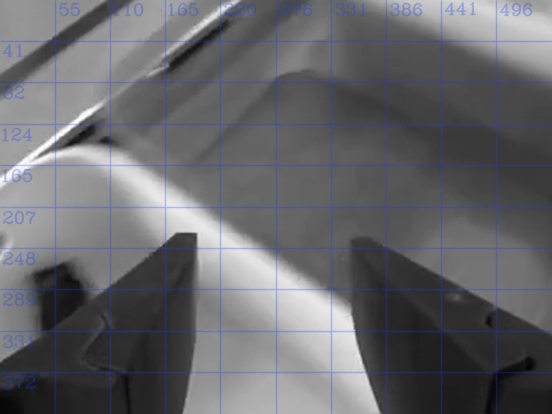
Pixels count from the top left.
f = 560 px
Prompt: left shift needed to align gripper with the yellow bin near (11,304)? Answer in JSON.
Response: {"answer": true}

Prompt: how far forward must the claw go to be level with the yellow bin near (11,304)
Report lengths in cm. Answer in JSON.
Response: {"answer_cm": 10.1}

